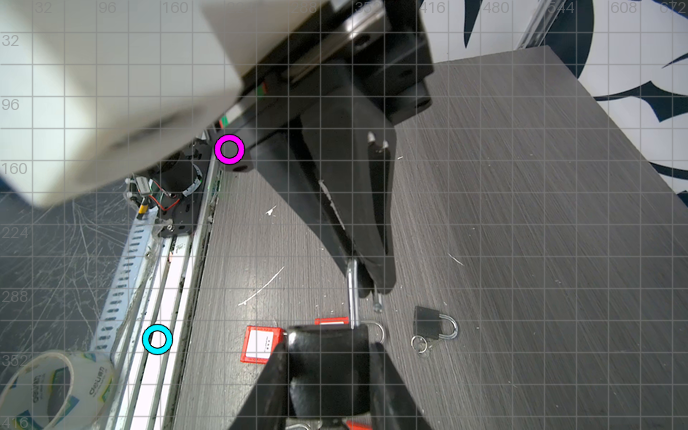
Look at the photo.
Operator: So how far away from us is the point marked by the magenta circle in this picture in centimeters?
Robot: Around 10.7 cm
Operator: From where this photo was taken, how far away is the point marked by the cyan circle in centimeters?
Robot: Around 33.1 cm
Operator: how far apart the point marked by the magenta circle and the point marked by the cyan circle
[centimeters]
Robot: Around 34.9 cm
